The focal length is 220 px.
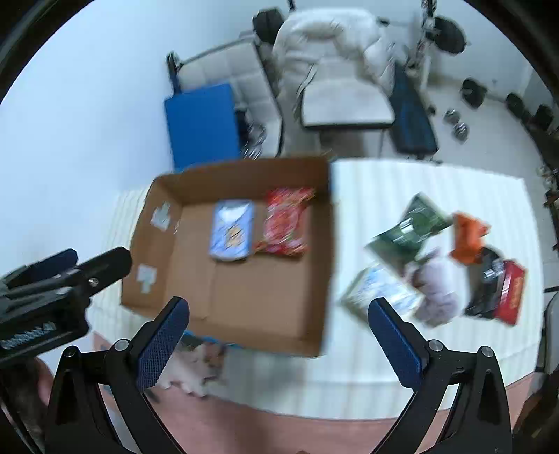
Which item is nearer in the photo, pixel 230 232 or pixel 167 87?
pixel 230 232

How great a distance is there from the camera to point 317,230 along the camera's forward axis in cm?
35.7

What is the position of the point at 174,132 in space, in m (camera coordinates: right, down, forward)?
(-0.515, -0.504, 0.852)

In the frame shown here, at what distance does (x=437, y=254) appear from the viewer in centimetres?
30.9

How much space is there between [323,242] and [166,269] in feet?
1.071

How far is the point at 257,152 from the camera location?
39.94 inches

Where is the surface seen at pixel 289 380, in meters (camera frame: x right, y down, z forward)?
(0.015, 0.261, 0.322)

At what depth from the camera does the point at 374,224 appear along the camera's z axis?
1.243 feet

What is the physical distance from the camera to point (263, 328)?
0.324 m

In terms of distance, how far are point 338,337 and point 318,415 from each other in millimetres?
162

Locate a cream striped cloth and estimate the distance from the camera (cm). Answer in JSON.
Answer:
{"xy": [372, 195], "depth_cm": 39.8}

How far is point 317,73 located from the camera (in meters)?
0.972

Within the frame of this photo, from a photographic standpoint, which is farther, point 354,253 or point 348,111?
point 348,111

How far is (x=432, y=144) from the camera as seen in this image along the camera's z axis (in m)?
1.018

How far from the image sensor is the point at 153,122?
2.435 feet

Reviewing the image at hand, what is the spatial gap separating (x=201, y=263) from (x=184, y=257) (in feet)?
0.153

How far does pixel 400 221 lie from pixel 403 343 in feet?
1.149
